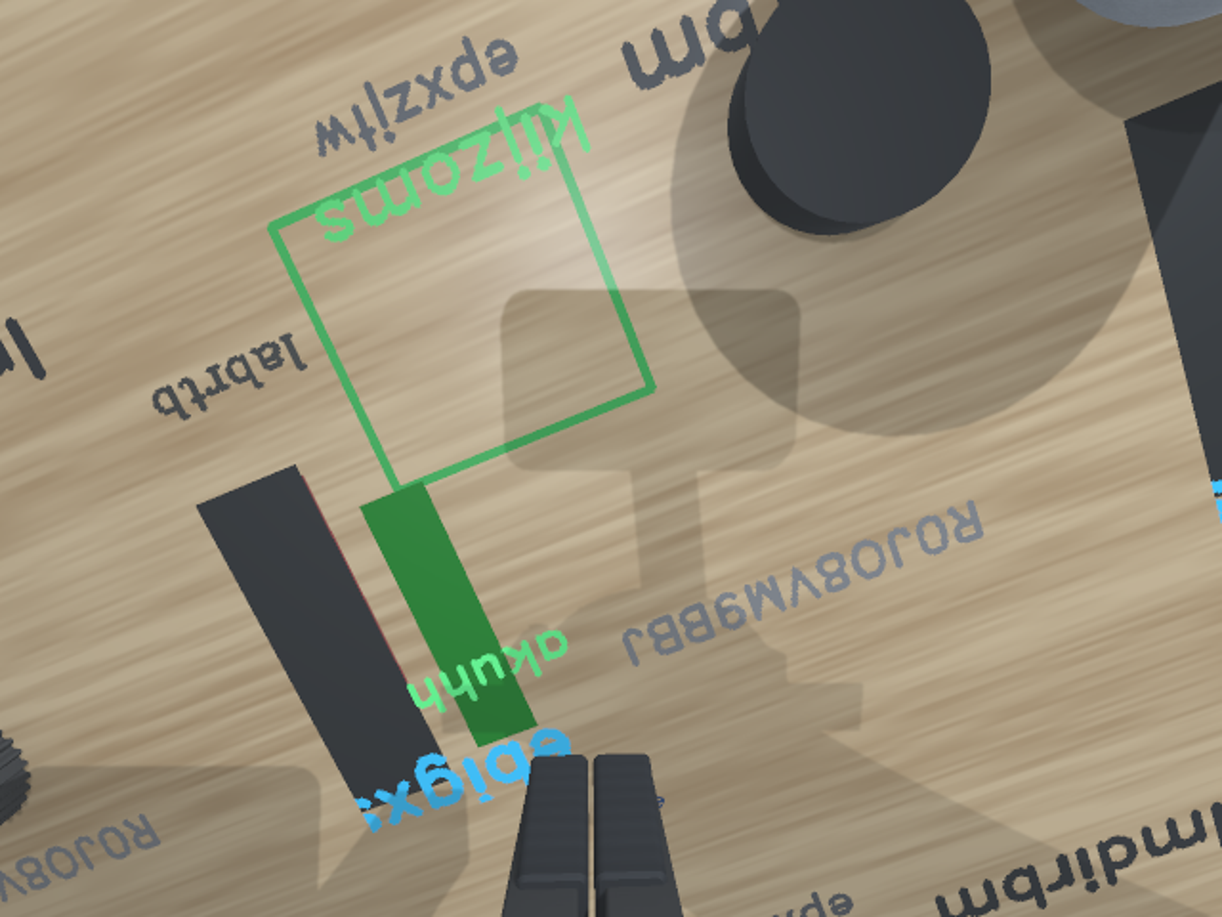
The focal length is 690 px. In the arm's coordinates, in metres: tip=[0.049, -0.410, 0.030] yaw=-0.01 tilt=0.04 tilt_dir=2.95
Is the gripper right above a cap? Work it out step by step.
Cap: pixel (858, 109)
Spot straight below the gripper: (599, 610)
Gap right in the image ≈ 0.050 m
Gap up in the image ≈ 0.110 m
Image right, in the arm's axes = (cos(yaw), sin(yaw)) = (cos(-0.01), sin(-0.01)) = (1.000, -0.010)
Image up, in the arm's axes = (-sin(yaw), cos(yaw)) = (0.010, 1.000)
Move = gap right × image right + gap up × image up = 0.050 × (1.000, -0.010) + 0.110 × (0.010, 1.000) = (0.051, 0.110) m
Goal = tip + move = (0.049, -0.410) + (0.051, 0.110) = (0.100, -0.300) m
Length of the move = √(0.051² + 0.110²) = 0.121 m
Lined up (within 0.02 m)? 0.121 ≥ 0.02, so no
